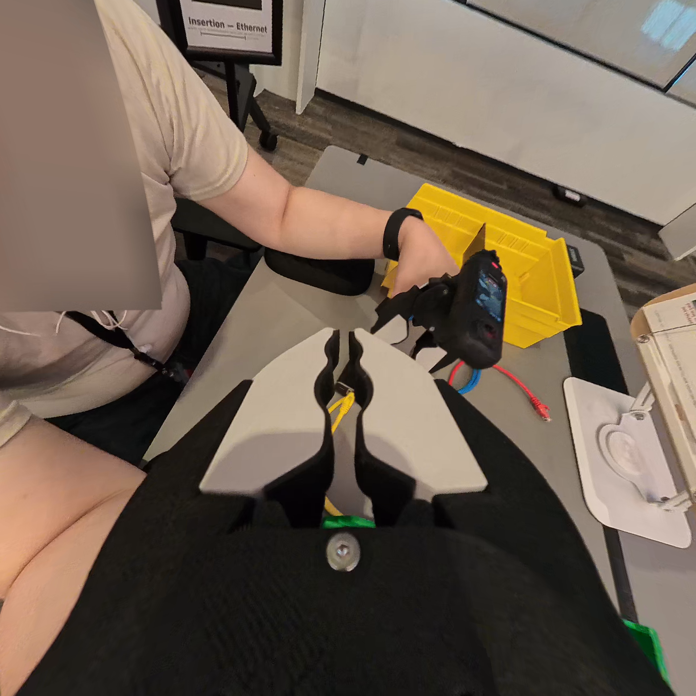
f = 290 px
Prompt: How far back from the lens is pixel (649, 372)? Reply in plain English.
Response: Maybe 36.4cm.

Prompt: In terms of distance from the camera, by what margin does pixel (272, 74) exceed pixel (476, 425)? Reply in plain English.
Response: 209.8cm farther.

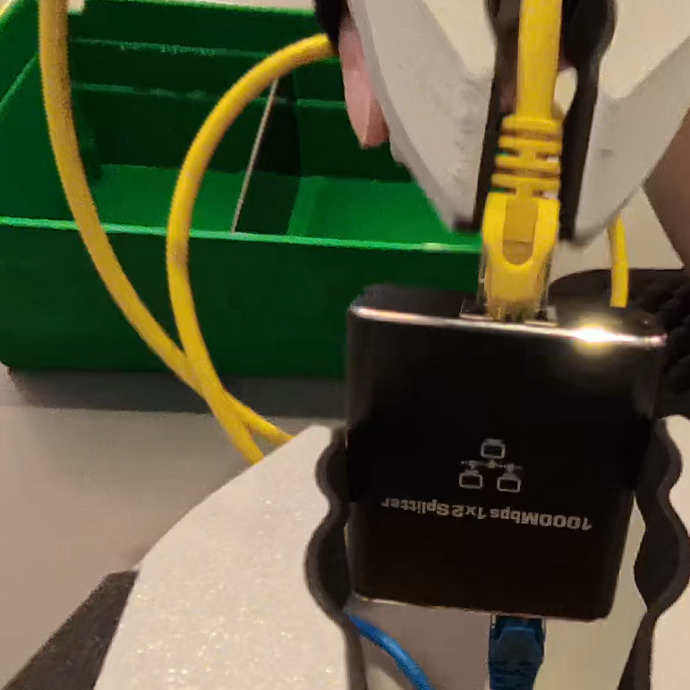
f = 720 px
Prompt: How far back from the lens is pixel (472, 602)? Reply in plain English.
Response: Maybe 13.0cm.

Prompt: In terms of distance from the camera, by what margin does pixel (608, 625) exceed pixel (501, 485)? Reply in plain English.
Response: 17.0cm farther.

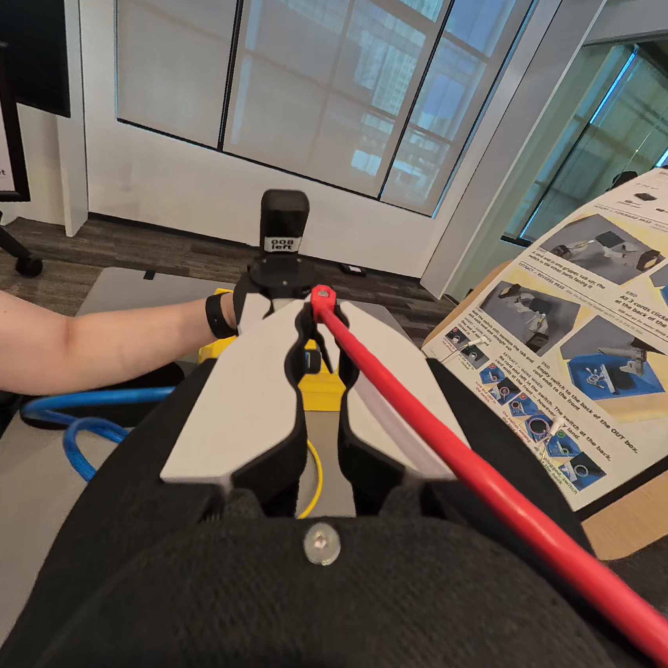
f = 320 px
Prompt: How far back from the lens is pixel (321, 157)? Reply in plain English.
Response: Maybe 279.3cm.

